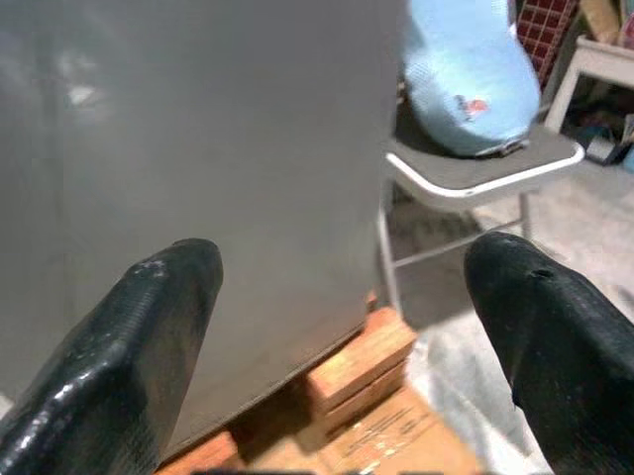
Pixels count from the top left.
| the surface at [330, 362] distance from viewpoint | 70.6 cm. |
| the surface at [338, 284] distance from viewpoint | 58.2 cm. |
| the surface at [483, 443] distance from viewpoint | 78.9 cm. |
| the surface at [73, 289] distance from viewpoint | 32.5 cm. |
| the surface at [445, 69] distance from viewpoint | 73.3 cm. |
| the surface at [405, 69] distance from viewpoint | 74.8 cm. |
